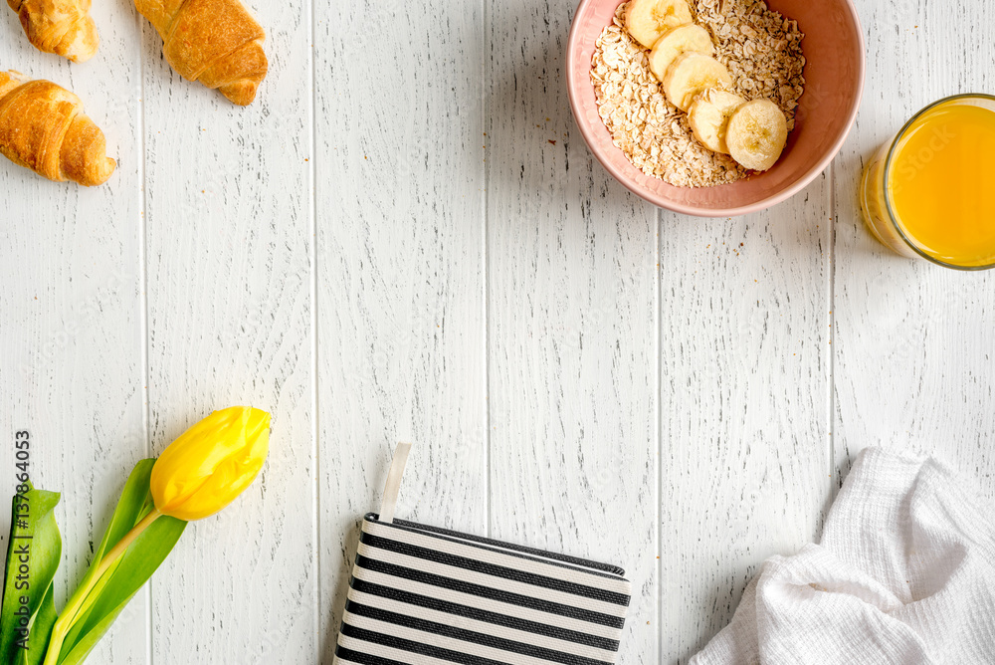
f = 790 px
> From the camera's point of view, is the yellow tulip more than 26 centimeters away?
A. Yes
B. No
A
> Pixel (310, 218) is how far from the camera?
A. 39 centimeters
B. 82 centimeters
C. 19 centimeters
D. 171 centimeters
A
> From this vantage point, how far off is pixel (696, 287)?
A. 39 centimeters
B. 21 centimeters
A
